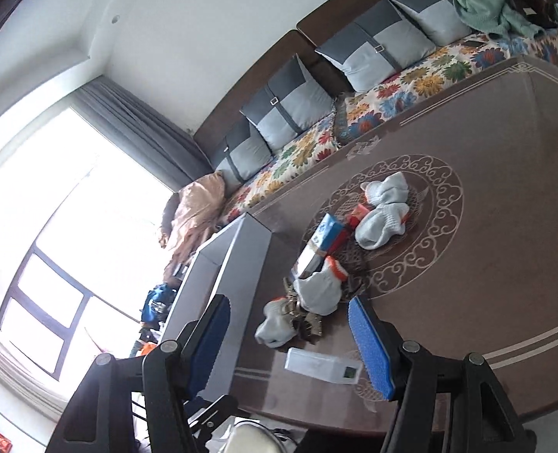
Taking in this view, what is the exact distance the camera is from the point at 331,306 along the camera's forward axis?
341 mm

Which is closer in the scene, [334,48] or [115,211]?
[334,48]

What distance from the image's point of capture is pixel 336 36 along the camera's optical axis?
3.336 feet

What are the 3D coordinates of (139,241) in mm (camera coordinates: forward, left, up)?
(3055, 2030, -203)

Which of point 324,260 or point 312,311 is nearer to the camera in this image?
point 312,311

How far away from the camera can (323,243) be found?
0.416m

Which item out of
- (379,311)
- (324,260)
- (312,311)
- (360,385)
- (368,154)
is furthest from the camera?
(368,154)

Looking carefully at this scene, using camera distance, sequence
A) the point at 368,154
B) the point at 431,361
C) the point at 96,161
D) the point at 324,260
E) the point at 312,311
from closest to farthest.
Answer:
the point at 431,361, the point at 312,311, the point at 324,260, the point at 368,154, the point at 96,161

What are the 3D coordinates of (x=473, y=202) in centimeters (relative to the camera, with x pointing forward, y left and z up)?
(26.3, -28.5, 4.0)

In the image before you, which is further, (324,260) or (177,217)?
(177,217)

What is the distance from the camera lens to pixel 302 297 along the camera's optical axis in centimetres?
34.3

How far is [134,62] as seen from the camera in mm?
1475

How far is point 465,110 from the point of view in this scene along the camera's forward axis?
36.5 cm

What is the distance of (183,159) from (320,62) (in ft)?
4.608

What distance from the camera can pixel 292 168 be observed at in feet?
3.758

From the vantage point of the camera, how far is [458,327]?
7.64 inches

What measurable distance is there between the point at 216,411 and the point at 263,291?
0.397 metres

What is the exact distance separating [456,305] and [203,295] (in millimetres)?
758

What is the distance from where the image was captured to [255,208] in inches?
37.53

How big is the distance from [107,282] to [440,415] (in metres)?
3.518

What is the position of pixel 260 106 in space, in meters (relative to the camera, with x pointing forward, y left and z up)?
(1.450, 0.131, 0.800)

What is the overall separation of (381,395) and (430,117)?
1.917 ft

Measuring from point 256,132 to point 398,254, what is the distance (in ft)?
4.906
